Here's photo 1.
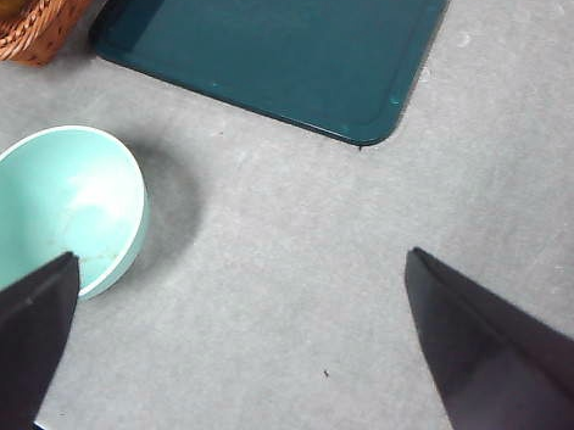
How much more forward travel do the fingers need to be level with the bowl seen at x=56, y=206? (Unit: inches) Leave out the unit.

10.2

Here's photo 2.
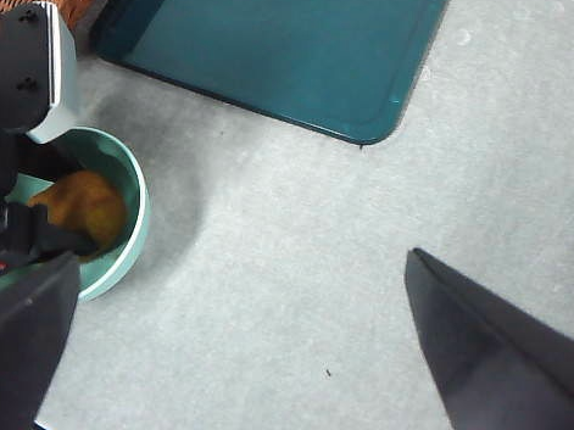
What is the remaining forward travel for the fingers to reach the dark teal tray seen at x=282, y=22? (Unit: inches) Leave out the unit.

13.5

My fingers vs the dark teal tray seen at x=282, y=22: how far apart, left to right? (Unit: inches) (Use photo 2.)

right: 1.3

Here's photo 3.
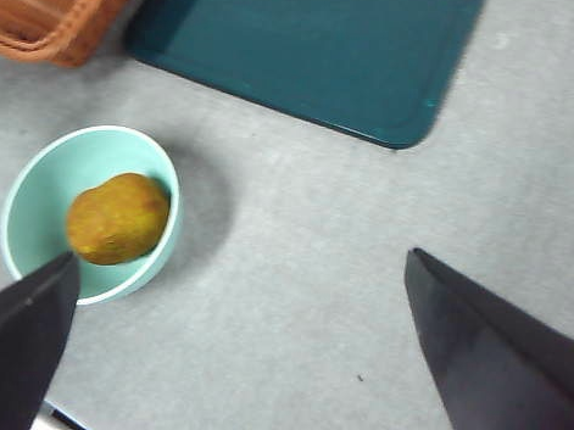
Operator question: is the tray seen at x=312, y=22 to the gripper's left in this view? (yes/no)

no

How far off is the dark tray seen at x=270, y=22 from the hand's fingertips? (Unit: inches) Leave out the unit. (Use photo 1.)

13.6

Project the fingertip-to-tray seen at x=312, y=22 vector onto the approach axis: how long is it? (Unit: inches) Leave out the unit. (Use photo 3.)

13.5

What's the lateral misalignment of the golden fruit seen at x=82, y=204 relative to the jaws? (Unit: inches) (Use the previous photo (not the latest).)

left: 4.1

